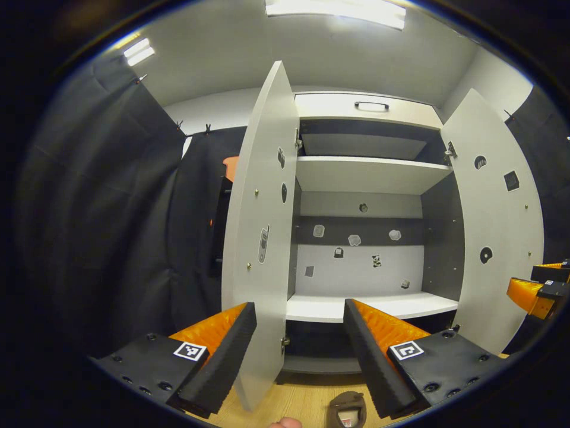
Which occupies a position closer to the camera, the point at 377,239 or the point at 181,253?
the point at 377,239

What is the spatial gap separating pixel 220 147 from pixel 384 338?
4.504 ft

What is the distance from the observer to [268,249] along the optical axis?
0.29 metres

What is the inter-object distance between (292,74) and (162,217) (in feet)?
7.35

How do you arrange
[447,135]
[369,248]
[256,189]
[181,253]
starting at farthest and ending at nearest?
[181,253] → [369,248] → [447,135] → [256,189]

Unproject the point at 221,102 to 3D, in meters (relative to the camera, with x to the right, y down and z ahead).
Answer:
(-0.887, -1.686, 2.032)

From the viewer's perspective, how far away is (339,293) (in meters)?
0.62

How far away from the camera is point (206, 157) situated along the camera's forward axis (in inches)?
46.63

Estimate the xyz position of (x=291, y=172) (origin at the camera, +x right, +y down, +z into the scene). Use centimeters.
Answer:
(1.4, -11.5, 44.7)

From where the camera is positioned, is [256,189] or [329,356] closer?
[256,189]

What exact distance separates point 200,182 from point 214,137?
1.402 feet

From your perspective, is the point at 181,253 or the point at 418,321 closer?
the point at 418,321

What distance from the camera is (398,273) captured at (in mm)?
589

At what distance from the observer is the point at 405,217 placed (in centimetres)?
62.7

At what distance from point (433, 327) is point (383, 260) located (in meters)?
0.36

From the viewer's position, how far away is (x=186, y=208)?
1037mm

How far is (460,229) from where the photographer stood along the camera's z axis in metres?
0.36

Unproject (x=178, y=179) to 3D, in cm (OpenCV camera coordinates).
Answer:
(-67.9, -25.0, 105.3)

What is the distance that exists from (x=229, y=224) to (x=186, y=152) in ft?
4.18

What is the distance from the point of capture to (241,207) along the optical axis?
19.9cm

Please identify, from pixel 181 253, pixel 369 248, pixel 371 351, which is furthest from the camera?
pixel 181 253

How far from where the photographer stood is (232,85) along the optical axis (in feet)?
6.55

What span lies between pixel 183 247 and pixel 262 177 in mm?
968
